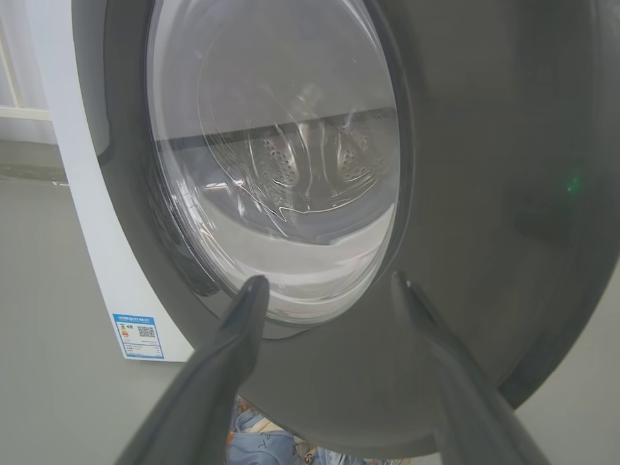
<question>Which of these two is further from the camera: the spot at (x=570, y=371), the spot at (x=281, y=439)?</question>
<answer>The spot at (x=570, y=371) is more distant.</answer>
<question>Camera-to-spot at (x=26, y=378) range?</question>
<answer>About 56.0 centimetres from the camera.</answer>
<question>How far does the spot at (x=580, y=407) lie from the point of view of this shot?</question>
<answer>Approximately 55.4 centimetres.</answer>
<question>checking depth order, the spot at (x=35, y=197) or the spot at (x=107, y=333) nearer the camera?</question>
<answer>Pretty sure it's the spot at (x=107, y=333).</answer>
<question>Could you estimate how far the spot at (x=30, y=152) is from the camera?</question>
<answer>115.5 centimetres.</answer>
<question>Please determine how far apart the spot at (x=570, y=371) and the spot at (x=26, y=378) are.</question>
<answer>~104.3 centimetres</answer>
